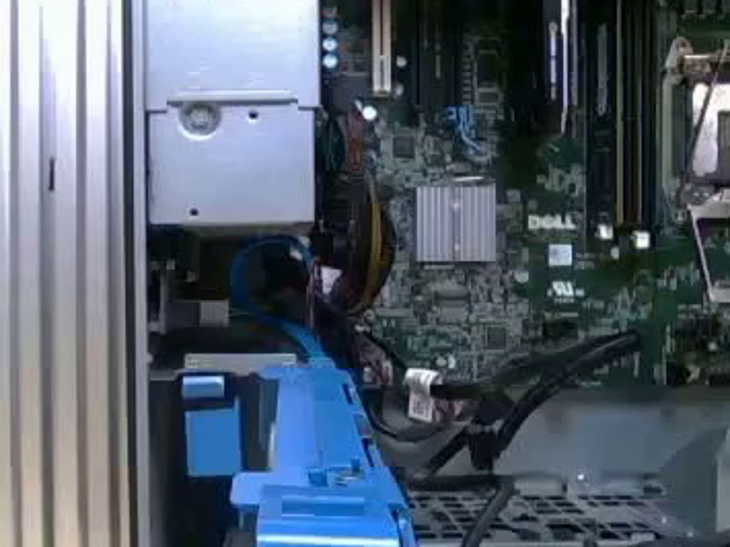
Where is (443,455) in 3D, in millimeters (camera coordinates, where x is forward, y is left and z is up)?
(449, -41, -99)

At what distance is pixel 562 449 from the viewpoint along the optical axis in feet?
1.582

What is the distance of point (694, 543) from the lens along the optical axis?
0.358m

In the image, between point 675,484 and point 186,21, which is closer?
point 186,21

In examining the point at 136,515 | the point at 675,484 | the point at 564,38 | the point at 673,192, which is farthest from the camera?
the point at 673,192

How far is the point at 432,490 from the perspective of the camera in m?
0.455

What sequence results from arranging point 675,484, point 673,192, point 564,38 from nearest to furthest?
point 564,38, point 675,484, point 673,192

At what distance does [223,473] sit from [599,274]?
25.7 centimetres

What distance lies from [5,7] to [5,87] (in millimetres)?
46

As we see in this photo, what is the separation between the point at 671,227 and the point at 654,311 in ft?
0.155

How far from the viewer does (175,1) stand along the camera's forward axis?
299 millimetres

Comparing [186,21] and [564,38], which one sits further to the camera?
[564,38]

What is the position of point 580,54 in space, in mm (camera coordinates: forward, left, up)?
(461, -114, 117)

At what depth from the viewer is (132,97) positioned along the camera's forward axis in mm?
297

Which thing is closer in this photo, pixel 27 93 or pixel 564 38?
pixel 564 38

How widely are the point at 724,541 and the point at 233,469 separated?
0.208 m

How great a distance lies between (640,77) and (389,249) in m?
0.184

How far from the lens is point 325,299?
0.374 meters

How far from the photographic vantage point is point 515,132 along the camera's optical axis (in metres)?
0.463

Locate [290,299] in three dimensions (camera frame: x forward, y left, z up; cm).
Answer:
(38.0, 3.5, -1.2)

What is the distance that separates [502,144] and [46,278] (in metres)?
0.268

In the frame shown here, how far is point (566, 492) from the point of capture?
479 millimetres

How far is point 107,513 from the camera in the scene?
1.480ft
